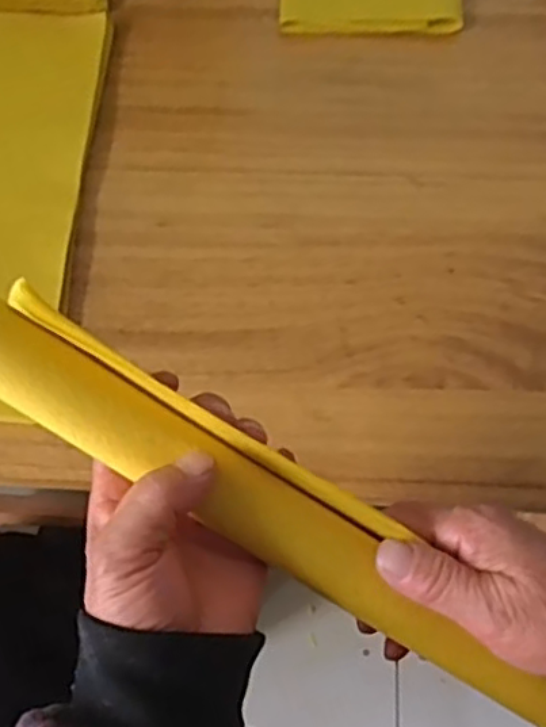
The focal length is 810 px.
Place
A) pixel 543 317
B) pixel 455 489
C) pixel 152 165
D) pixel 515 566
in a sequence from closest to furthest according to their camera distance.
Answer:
pixel 515 566 < pixel 455 489 < pixel 543 317 < pixel 152 165

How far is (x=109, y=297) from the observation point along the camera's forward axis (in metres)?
0.504

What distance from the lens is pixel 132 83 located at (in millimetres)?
582

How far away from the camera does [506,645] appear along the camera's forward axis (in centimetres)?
29.6

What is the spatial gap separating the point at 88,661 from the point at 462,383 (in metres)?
0.269

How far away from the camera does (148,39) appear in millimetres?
597

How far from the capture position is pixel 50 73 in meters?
0.575

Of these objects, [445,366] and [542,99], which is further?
[542,99]

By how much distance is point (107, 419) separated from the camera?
11.99 inches

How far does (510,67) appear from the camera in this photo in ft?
1.857

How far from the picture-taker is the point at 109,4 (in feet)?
2.011

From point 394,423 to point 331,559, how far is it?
0.477 feet

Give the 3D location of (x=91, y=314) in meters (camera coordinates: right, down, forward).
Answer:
(-0.108, -0.026, 0.498)

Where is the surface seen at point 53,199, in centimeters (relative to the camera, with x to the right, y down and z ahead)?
(-13.6, -9.8, 53.3)

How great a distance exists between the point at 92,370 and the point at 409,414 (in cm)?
21.1

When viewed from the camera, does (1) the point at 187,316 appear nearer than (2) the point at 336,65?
Yes

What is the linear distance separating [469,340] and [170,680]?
278 millimetres

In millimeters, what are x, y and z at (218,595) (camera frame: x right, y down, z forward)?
(-22, 94, 315)

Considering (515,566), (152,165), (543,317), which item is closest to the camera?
(515,566)

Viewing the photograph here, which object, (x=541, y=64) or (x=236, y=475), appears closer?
(x=236, y=475)

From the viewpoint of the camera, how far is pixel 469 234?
0.512m

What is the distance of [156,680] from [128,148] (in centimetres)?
37.6

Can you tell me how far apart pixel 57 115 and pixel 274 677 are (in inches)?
21.16
